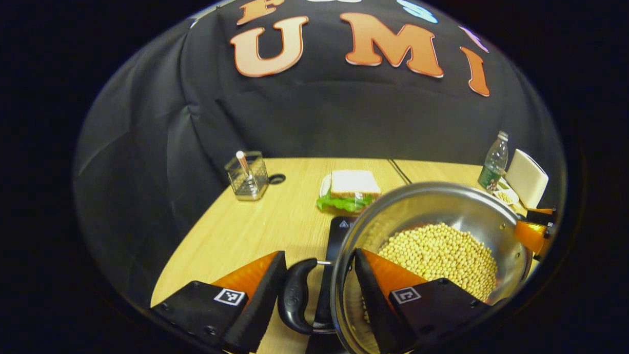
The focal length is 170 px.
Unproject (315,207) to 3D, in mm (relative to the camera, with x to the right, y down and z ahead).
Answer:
(3, 86, 400)

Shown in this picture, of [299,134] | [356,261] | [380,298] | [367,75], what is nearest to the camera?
[380,298]

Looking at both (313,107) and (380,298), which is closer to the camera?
(380,298)

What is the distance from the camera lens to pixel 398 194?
0.583 feet

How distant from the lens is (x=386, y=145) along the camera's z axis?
60.4 cm

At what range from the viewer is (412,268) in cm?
14.7

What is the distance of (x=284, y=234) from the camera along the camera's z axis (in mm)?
329

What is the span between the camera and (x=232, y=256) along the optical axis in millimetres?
273

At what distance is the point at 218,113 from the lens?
568 mm

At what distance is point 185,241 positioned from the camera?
29.6 centimetres

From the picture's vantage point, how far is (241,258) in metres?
0.270

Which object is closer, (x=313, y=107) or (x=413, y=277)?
(x=413, y=277)

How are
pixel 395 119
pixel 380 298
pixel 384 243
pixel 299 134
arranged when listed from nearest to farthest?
pixel 380 298 → pixel 384 243 → pixel 395 119 → pixel 299 134

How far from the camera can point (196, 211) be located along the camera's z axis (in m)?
0.578

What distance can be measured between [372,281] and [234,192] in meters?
0.438

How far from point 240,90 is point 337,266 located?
692 mm

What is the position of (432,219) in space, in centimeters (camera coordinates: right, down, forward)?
(18.0, 7.2, 19.5)

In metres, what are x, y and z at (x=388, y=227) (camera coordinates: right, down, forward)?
(0.096, 0.074, 0.189)

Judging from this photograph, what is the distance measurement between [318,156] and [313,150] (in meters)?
0.039

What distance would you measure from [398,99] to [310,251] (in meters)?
0.598

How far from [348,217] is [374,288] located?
226 millimetres

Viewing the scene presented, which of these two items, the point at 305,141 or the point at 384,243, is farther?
the point at 305,141

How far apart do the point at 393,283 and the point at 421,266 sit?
0.391ft
